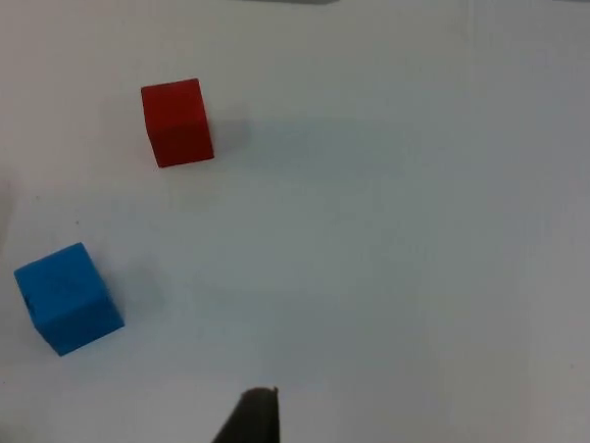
Prompt: How wide does the red cube seen at x=177, y=122 measure? Tell me briefly.
Response: Around 48 mm across.

Prompt: the depth at the red cube seen at x=177, y=122? Tell me briefly.
Response: Approximately 495 mm.

Prompt: How far is the red cube seen at x=177, y=122 away from the blue cube seen at x=67, y=299? Tell me briefly.
Response: 168 mm or so.

Prompt: Let me know the depth of the blue cube seen at x=67, y=299. Tell me briefly.
Response: Around 411 mm.

